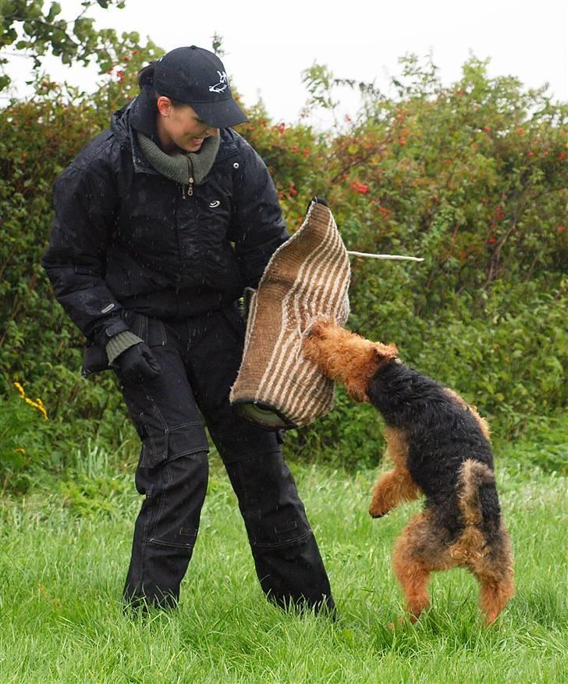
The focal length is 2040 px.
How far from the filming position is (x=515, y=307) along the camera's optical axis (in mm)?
19605

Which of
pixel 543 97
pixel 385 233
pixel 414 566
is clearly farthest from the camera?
pixel 543 97

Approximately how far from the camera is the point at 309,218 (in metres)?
8.33

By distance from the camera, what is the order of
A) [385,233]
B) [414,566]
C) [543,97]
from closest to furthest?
[414,566], [385,233], [543,97]

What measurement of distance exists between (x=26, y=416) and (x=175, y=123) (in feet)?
17.4

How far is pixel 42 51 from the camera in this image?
1248 centimetres

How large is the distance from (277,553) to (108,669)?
6.58 ft

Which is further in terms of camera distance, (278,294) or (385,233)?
(385,233)

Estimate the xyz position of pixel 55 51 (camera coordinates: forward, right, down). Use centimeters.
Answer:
(1242, -140, -177)

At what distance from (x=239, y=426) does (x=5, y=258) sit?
592 cm

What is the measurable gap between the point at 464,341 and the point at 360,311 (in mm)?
1020

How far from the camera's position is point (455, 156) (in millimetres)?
19123

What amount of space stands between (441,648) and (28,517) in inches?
215

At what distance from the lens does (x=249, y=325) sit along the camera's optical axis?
27.6 feet

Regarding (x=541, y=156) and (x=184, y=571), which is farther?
(x=541, y=156)

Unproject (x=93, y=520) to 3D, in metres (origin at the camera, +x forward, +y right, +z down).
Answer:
(12.68, -1.19, 1.11)

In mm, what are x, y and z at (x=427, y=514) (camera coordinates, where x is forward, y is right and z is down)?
(7968, 563, 673)

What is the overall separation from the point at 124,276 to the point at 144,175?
53cm

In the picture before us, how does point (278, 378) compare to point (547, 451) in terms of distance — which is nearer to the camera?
point (278, 378)

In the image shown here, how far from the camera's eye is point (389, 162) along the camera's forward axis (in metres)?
17.5

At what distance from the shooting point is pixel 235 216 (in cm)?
854

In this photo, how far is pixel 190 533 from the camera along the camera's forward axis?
8318mm

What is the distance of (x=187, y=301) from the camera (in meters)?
8.47
